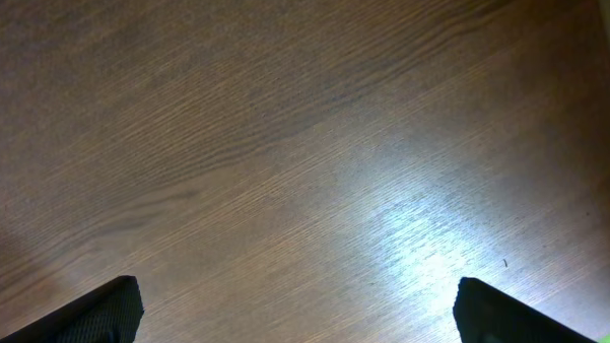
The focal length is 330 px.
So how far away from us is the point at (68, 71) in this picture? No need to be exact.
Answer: Maybe 0.23 metres.
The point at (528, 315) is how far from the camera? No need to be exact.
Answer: Its depth is about 0.07 metres.
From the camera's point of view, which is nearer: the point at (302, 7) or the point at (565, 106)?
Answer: The point at (302, 7), I think.
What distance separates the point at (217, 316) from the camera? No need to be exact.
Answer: 0.30 metres.
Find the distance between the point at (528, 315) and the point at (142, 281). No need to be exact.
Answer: It comes to 0.29 metres.
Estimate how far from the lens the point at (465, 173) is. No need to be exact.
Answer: Close to 0.30 metres.
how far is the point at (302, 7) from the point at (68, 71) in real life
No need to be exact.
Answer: Straight line: 0.18 metres.
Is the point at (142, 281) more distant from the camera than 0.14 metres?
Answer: Yes
